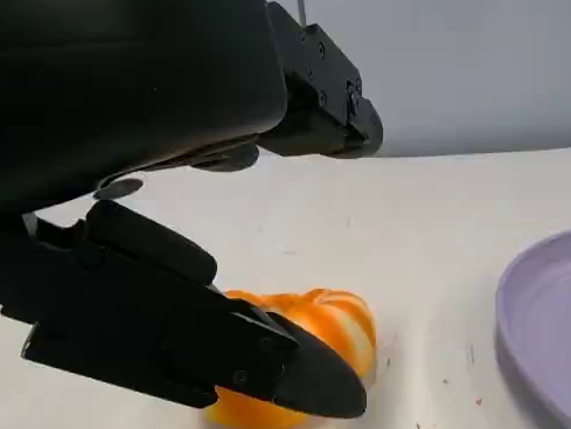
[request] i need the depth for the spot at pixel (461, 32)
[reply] Roughly 44.8cm.
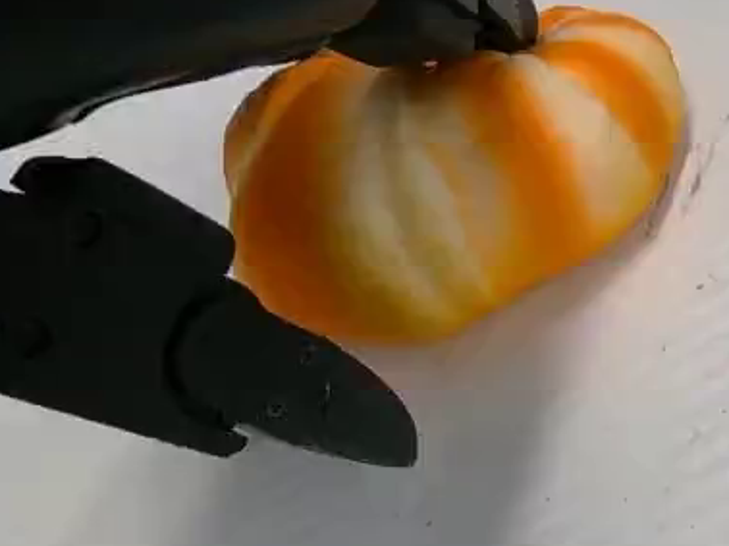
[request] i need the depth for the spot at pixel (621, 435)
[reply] Roughly 14.4cm.
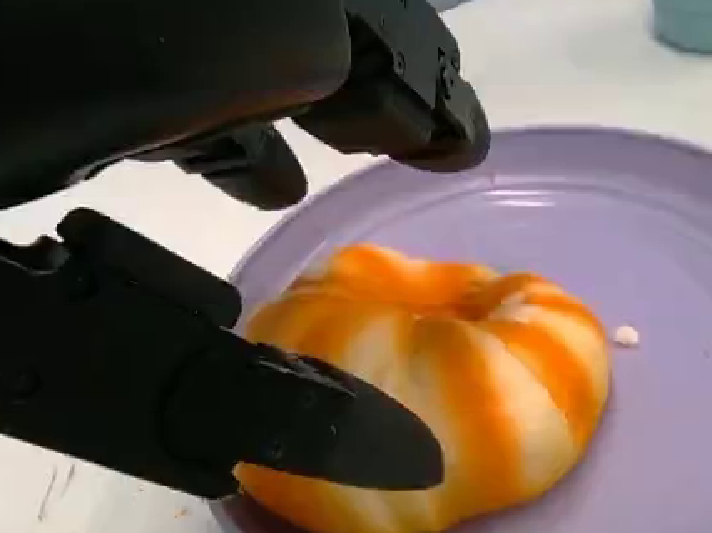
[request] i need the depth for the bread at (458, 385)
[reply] Roughly 15.7cm.
